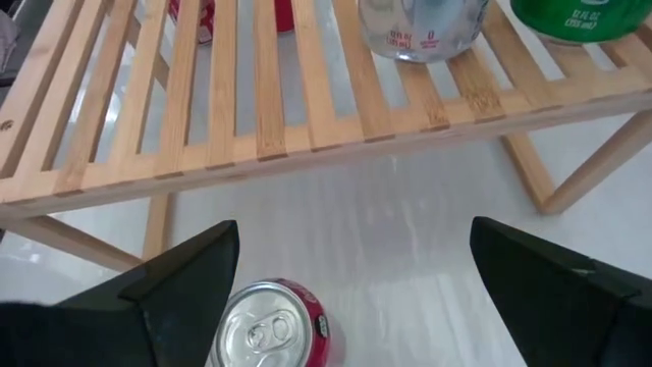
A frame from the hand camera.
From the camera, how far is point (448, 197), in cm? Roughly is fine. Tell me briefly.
The camera is separated from point (448, 197) by 32 cm.
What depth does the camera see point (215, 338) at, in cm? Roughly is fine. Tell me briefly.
From the viewpoint of this photo, point (215, 338) is 17 cm away.
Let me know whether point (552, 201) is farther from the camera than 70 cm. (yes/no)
No.
